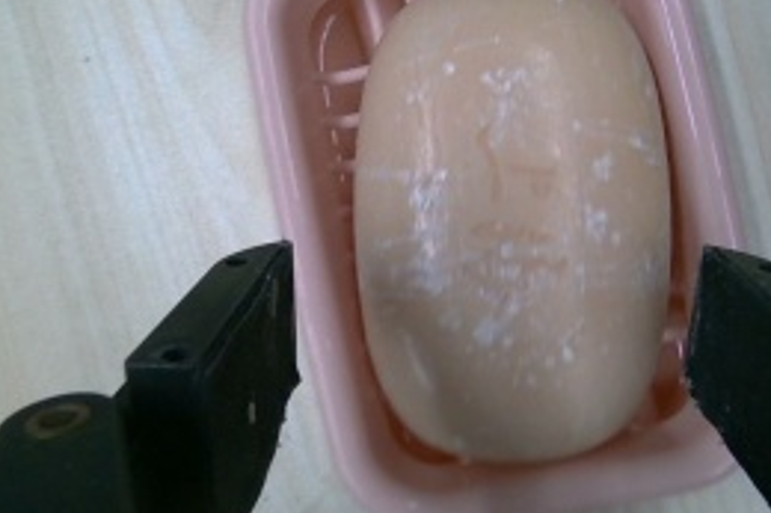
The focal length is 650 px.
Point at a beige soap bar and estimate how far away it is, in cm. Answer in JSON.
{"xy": [514, 185], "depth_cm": 10.8}
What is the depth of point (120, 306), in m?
0.16
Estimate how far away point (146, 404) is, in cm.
6.4
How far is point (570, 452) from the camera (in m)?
0.11
